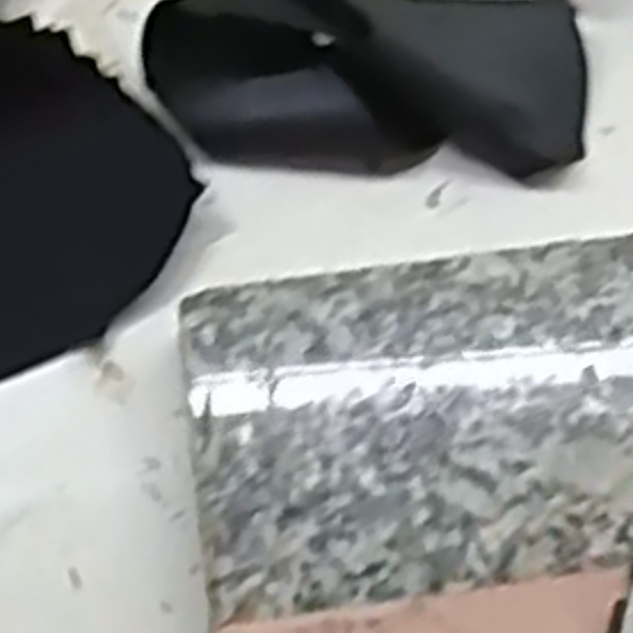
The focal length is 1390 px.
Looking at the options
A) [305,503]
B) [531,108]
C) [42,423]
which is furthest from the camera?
[531,108]

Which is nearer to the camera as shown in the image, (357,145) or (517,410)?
(517,410)

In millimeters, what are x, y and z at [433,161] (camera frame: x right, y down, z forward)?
(48, -63, 565)

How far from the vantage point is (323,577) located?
447 mm

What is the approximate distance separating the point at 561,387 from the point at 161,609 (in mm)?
152

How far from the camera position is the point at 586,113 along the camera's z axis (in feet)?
1.914

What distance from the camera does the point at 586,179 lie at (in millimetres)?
564

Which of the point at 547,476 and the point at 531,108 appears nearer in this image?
the point at 547,476

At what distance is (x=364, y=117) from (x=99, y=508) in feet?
0.605

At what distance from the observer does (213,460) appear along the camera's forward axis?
0.469m

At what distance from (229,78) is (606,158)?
15.9cm

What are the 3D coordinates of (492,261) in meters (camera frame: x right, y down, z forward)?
(0.065, -0.020, 0.511)

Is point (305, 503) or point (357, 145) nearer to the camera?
point (305, 503)

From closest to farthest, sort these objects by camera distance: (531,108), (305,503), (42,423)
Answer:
(305,503) < (42,423) < (531,108)

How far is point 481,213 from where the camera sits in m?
0.551

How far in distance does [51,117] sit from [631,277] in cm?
23.3

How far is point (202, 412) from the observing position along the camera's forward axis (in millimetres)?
477

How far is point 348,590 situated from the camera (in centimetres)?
44.4

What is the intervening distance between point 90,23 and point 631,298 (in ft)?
0.880

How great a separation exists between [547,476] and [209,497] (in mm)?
111

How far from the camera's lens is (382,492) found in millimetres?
462

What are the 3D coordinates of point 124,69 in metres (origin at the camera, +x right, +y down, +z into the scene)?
(-0.082, -0.105, 0.590)

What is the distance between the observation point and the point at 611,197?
1.828ft
